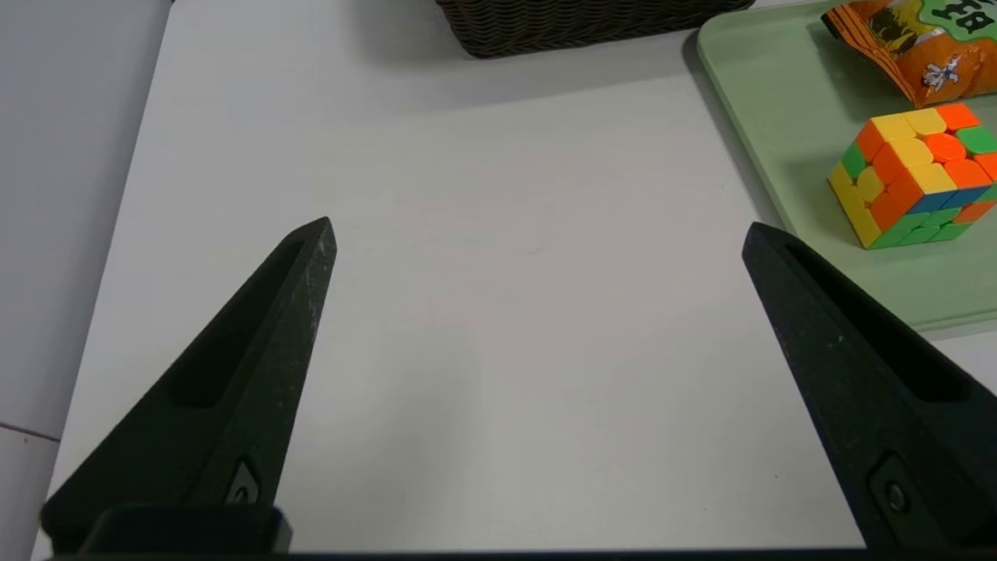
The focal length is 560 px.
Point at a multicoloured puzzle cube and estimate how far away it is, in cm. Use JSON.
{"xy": [925, 171], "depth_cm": 27.9}
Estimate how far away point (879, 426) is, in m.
0.080
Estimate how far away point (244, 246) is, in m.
0.356
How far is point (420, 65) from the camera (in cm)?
43.4
